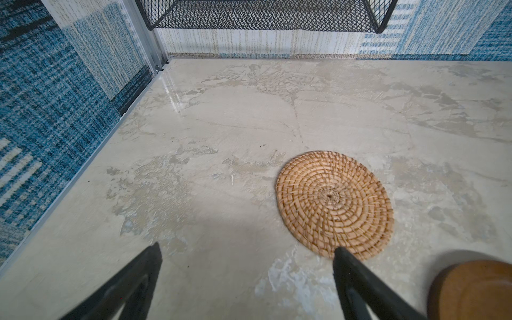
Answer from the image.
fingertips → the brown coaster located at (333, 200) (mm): 119
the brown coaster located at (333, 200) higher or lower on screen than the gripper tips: higher
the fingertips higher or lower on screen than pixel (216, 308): higher
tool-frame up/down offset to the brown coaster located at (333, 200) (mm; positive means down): 28
